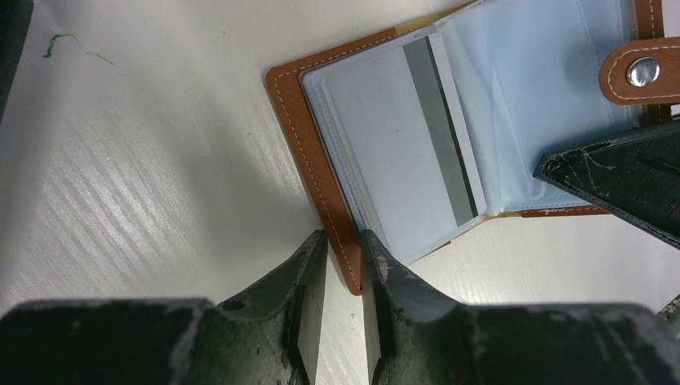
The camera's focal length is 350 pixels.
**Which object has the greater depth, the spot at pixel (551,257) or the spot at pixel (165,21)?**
The spot at pixel (551,257) is farther.

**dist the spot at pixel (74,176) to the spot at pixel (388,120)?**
The distance is about 11.1 cm.

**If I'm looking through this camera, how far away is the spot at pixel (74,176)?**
That's 11.0 cm.

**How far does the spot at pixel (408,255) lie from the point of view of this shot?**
Estimated at 15.6 cm.

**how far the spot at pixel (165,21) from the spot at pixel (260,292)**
Roughly 9.2 cm.

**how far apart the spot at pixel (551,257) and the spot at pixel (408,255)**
Around 11.0 cm.

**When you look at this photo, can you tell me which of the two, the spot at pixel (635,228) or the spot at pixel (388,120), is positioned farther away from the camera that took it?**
It's the spot at pixel (635,228).

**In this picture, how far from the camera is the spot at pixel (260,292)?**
I'd say 8.2 cm.

